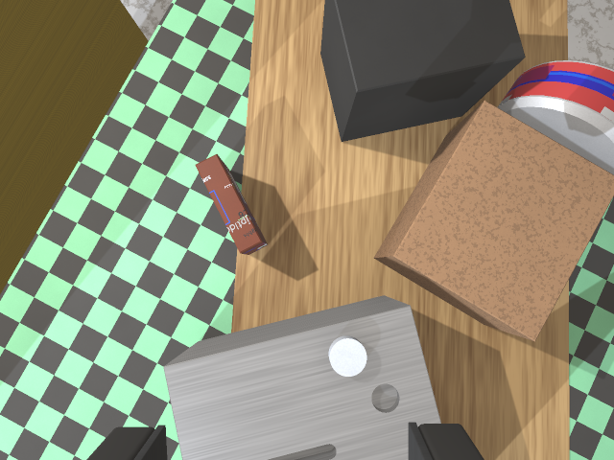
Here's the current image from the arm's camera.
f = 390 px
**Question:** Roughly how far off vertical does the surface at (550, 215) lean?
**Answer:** ~90 degrees

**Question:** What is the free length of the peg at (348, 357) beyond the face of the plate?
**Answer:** ~8 mm

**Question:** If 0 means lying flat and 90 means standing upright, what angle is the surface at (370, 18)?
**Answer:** ~0 degrees

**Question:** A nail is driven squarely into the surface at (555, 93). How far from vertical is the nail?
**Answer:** ~40 degrees

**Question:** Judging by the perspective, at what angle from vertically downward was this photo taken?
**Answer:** ~5 degrees

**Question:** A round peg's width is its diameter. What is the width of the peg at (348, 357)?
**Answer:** ~19 mm

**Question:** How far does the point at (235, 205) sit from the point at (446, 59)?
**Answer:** ~147 mm

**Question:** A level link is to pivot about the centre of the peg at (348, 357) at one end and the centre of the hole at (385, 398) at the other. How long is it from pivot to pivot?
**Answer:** ~31 mm

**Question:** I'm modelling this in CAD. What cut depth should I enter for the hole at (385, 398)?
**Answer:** ~5 mm

